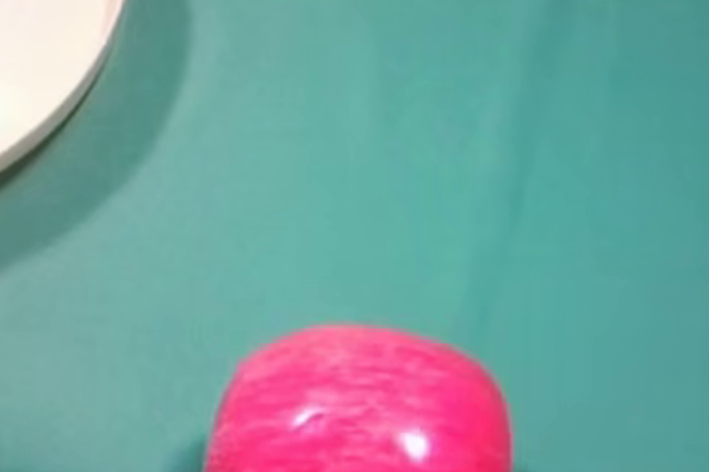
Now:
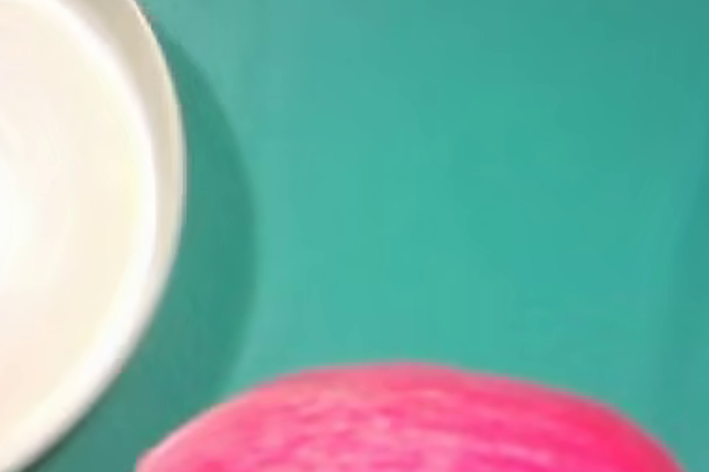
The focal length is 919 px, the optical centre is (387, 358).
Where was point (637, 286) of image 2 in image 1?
[498, 83]
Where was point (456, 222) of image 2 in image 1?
[356, 32]
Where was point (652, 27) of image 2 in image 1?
out of view
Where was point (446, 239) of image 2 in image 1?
[348, 45]
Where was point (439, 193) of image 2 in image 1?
[343, 10]
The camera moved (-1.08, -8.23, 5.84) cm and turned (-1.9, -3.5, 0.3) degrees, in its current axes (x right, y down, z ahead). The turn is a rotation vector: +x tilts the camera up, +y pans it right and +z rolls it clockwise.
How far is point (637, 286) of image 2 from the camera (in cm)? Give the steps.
Same point in image 1: (498, 83)
Lens distortion: small
Without the rotation = (498, 83) rotated by (1.9, 3.5, -0.3) degrees = (555, 46)
Parallax in y = 46 − 286 = -240 px
Pixels from centre = 46 − 358 = -312 px
Depth = (focal length × move down − pixels from centre × move ahead) / parallax = (919 × (-8.23) − (-312) × 5.84) / (-240) = (-7563.37 − (-1822.08)) / (-240) = -5741.29 / (-240) = 23.9 cm
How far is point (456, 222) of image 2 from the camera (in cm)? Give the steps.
Same point in image 1: (356, 32)
Lens distortion: small
Without the rotation = (356, 32) rotated by (1.9, 3.5, -0.3) degrees = (410, -3)
Parallax in y = -3 − 222 = -225 px
Pixels from centre = -3 − 358 = -361 px
Depth = (focal length × move down − pixels from centre × move ahead) / parallax = (919 × (-8.23) − (-361) × 5.84) / (-225) = (-7563.37 − (-2108.24)) / (-225) = -5455.13 / (-225) = 24.2 cm
